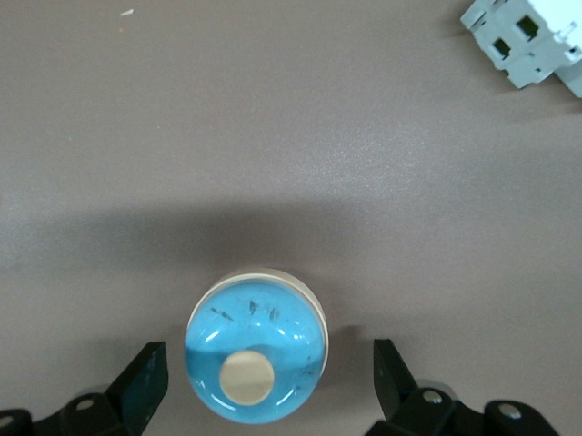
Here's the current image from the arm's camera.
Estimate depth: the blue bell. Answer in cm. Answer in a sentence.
It's 12.2 centimetres away.

